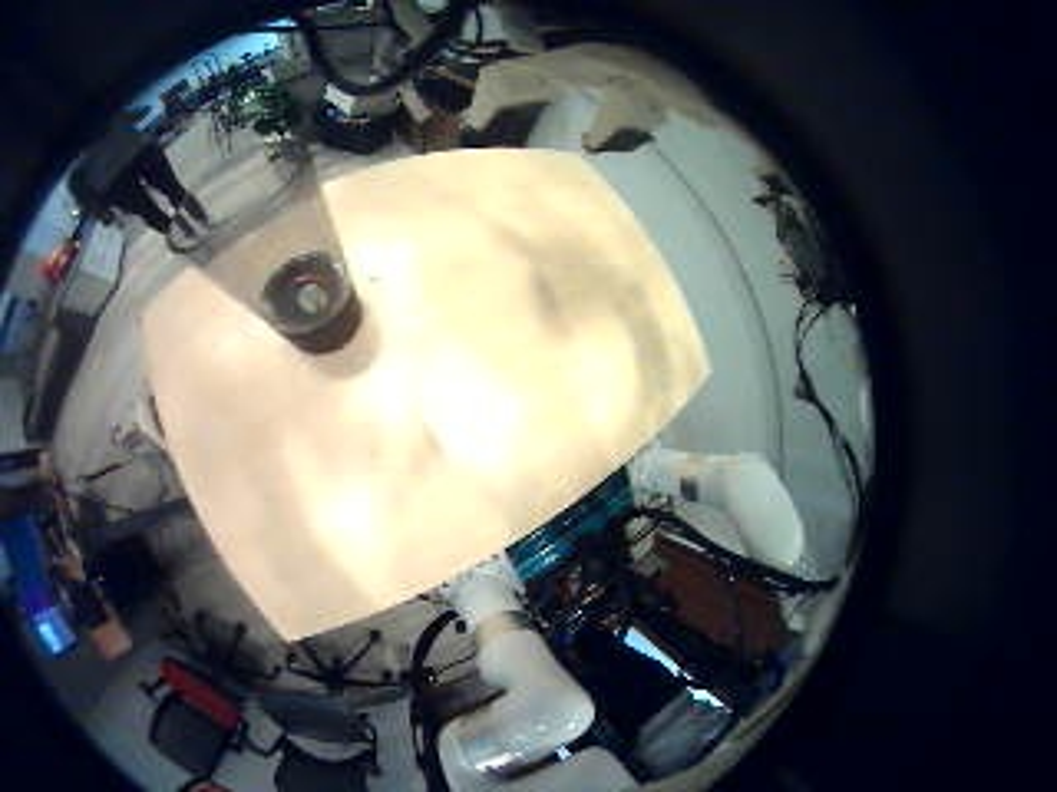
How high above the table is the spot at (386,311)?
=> 0 millimetres.
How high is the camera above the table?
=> 351 millimetres.
